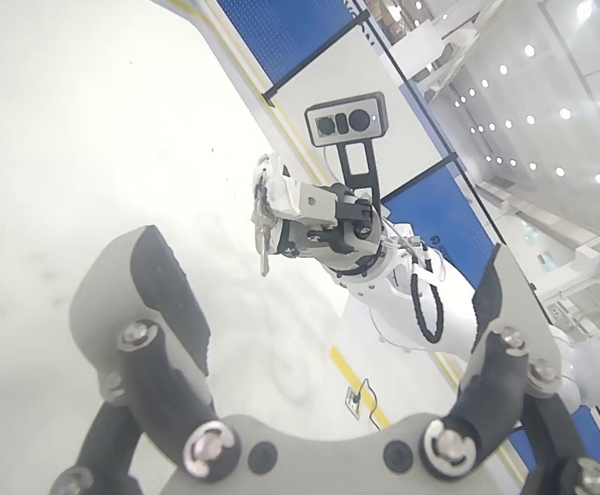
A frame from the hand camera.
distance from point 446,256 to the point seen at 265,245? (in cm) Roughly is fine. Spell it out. Three hundred sixteen centimetres
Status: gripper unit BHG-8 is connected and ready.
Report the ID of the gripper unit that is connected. The connected gripper unit is BHG-8.
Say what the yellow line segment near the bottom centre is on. The white floor.
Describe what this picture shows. A wrist camera view past two grey and black gripper fingers shows a white robot arm with its own gripper and camera, with blue and white panels and a brightly lit ceiling behind it.
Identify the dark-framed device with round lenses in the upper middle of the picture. It is a camera module mounted on the robot arm.
